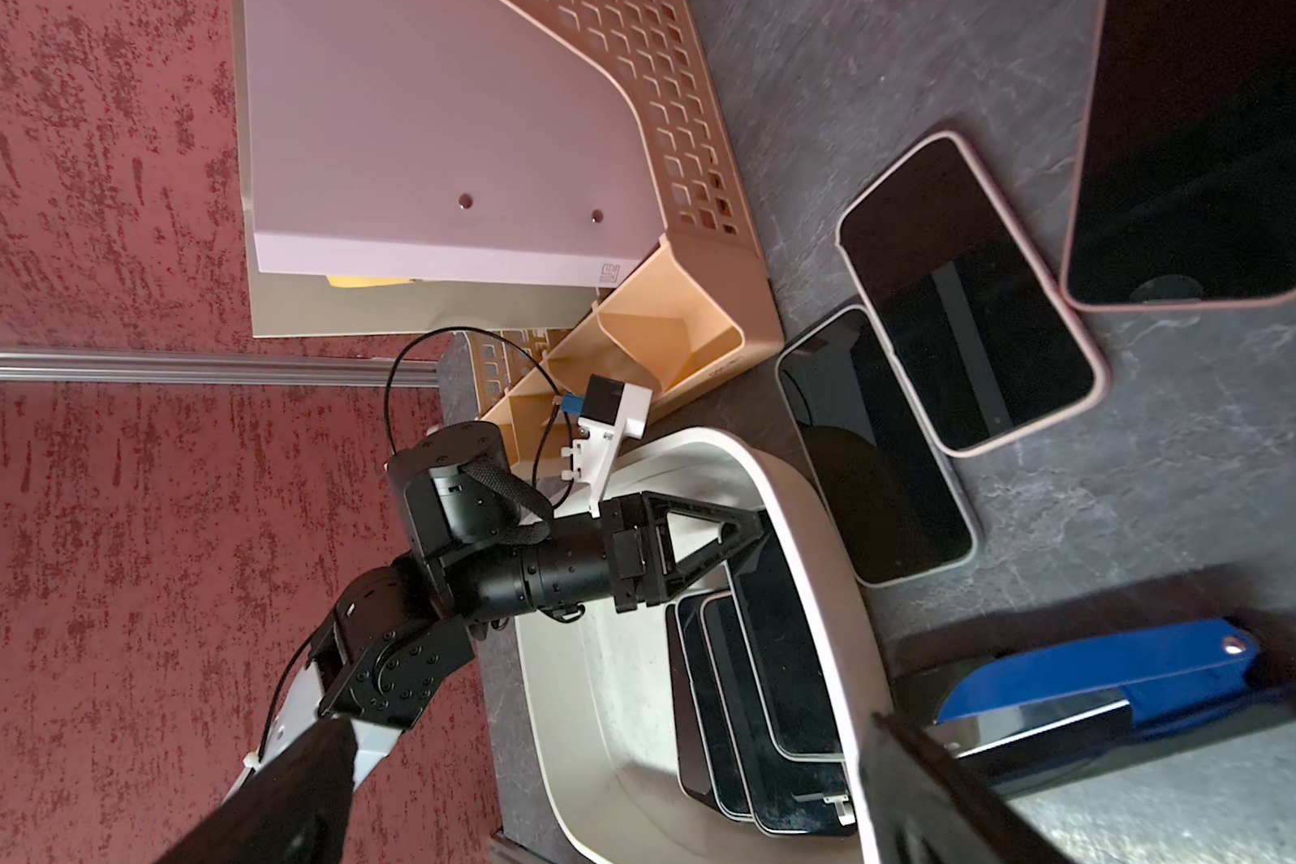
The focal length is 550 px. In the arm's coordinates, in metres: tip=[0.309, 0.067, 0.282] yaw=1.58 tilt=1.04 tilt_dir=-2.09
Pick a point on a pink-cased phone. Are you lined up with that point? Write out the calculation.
Pink-cased phone: pixel (1089, 401)
Spot straight below the gripper: (1099, 557)
Gap right in the image ~ -0.001 m
Gap up in the image ~ 0.066 m
Image right, in the arm's axes = (cos(yaw), sin(yaw)) = (cos(1.58), sin(1.58)) = (-0.009, 1.000)
Image up, in the arm's axes = (-sin(yaw), cos(yaw)) = (-1.000, -0.009)
Move = gap right * image right + gap up * image up = -0.001 * (-0.009, 1.000) + 0.066 * (-1.000, -0.009) = (-0.066, -0.002) m
Target = tip + move = (0.309, 0.067) + (-0.066, -0.002) = (0.243, 0.065) m
Length of the move = sqrt((-0.066)**2 + (-0.002)**2) = 0.066 m
Lined up (within 0.02 m)? 0.066 >= 0.02, so no
